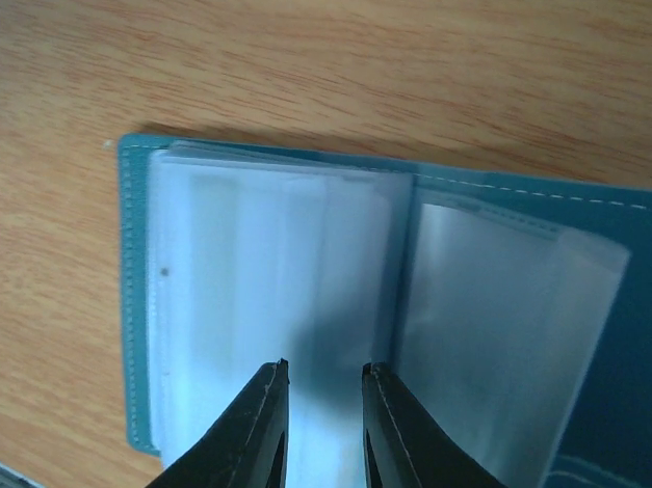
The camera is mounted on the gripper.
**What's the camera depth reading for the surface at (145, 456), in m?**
About 0.145 meters.

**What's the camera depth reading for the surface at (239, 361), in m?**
About 0.108 meters.

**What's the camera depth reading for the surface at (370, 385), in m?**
About 0.085 meters.

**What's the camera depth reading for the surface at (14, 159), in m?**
About 0.131 meters.

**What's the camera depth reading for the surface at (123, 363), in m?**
About 0.131 meters.

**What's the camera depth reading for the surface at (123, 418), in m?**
About 0.143 meters.

